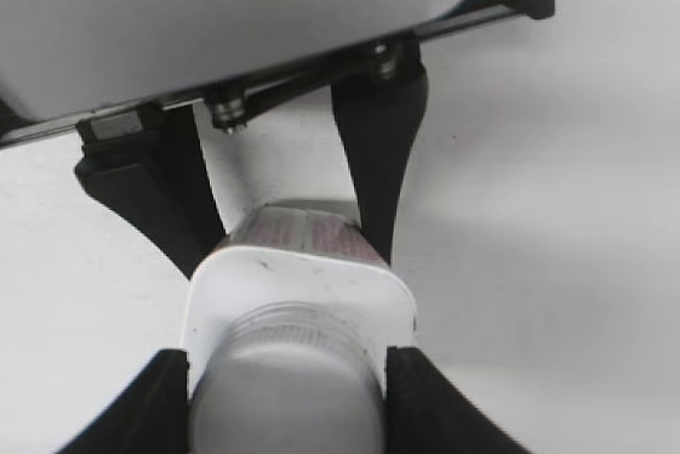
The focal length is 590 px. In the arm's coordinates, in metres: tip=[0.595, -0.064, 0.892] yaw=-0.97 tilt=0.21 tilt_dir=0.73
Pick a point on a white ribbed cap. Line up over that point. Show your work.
White ribbed cap: pixel (283, 415)
Spot straight below the gripper: (289, 394)
Error right in the picture: about -0.001 m
Error up in the picture: about 0.000 m
Picture right, in the arm's axes = (cos(yaw), sin(yaw)) = (cos(-0.97), sin(-0.97)) = (0.565, -0.825)
Picture up, in the arm's axes = (-sin(yaw), cos(yaw)) = (0.825, 0.565)
Move = error right * picture right + error up * picture up = -0.001 * (0.565, -0.825) + 0.000 * (0.825, 0.565) = (-0.001, 0.001) m
Target = tip + move = (0.595, -0.064) + (-0.001, 0.001) = (0.594, -0.063) m
Length of the move = sqrt((-0.001)^2 + 0.001^2) = 0.001 m
Lined up before moving (within 0.02 m)? 0.001 < 0.02, so yes
